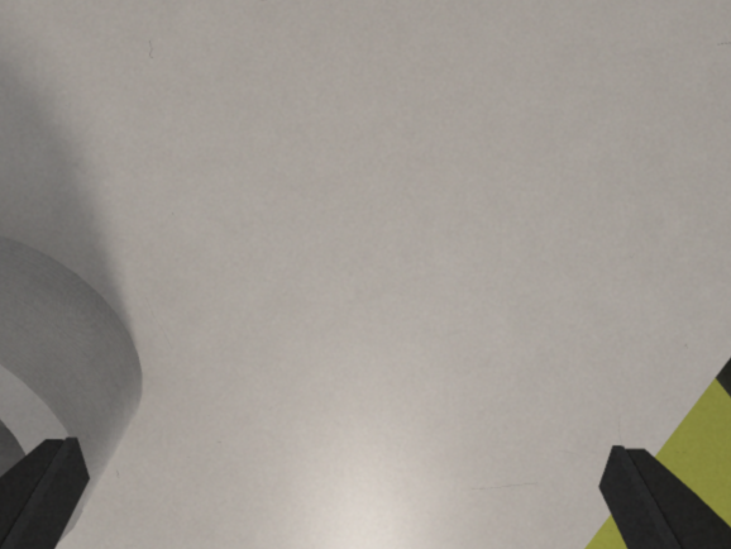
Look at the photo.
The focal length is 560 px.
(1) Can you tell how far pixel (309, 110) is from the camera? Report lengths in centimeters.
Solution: Approximately 16.3 centimeters.
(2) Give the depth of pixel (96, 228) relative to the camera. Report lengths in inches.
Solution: Approximately 7.2 inches.
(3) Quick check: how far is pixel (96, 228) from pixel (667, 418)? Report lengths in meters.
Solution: Approximately 0.216 meters.
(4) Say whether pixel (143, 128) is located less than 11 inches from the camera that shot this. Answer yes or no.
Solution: Yes.
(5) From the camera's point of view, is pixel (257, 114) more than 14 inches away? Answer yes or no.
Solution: No.
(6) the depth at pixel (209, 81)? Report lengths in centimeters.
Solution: Approximately 15.9 centimeters.
